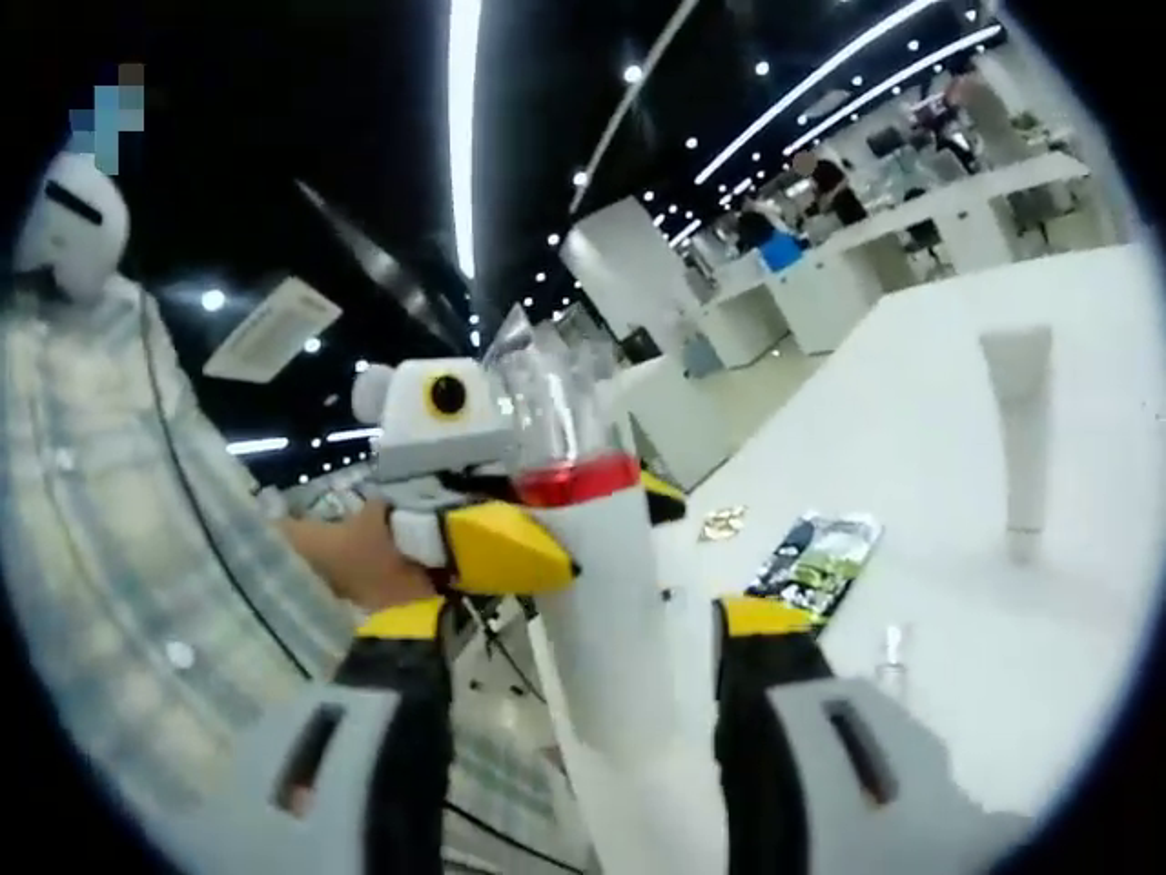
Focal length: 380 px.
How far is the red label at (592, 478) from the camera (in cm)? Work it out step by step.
True span: about 3.8 cm
Endpoints: (518, 492), (638, 471)
Span in pixels = sqrt((638 - 518)^2 + (492 - 471)^2) = 122 px
Distance = focal length * true span / span in pixels = 380 * 3.8 / 122 = 11.8 cm
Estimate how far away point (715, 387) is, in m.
3.618
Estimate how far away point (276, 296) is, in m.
1.753
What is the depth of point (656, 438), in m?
2.124
